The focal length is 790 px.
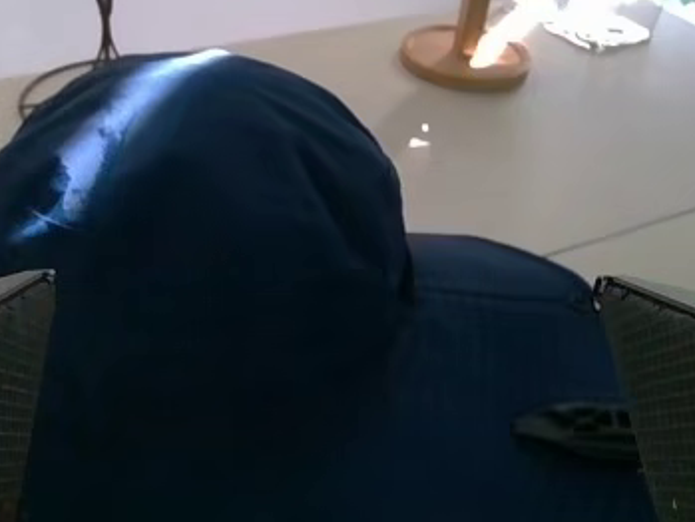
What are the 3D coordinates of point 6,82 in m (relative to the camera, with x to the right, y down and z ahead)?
(-0.278, -0.147, 0.612)

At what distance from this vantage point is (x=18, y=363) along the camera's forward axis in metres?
0.087

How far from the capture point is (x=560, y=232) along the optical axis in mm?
528

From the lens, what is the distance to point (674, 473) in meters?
0.095

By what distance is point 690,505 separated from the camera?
0.299 ft

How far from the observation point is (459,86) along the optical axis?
2.261ft

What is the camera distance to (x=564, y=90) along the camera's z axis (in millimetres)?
708

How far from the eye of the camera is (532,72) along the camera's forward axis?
0.732 metres

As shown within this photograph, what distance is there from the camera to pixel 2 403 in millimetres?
81

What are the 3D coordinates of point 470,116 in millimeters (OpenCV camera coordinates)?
(99, -118, 652)

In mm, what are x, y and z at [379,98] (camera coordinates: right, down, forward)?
(26, -137, 666)

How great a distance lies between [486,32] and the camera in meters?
0.753
